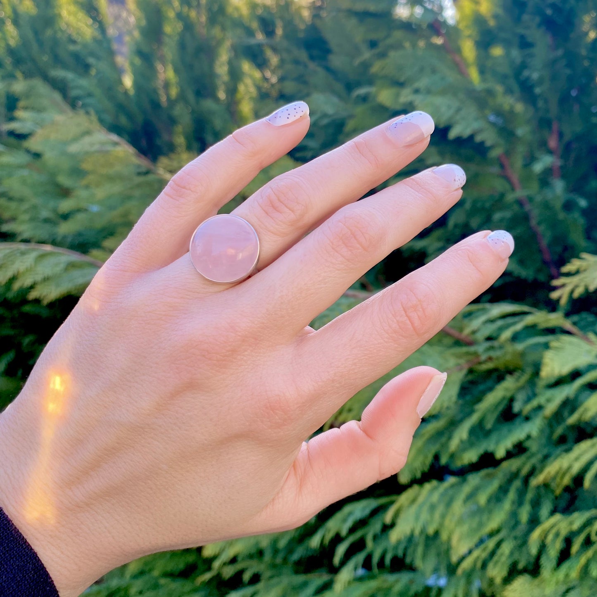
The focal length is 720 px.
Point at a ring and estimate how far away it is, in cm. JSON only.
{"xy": [224, 249], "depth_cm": 21.2}
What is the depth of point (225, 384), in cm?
21.4
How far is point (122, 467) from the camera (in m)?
0.22
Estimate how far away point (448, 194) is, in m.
0.23
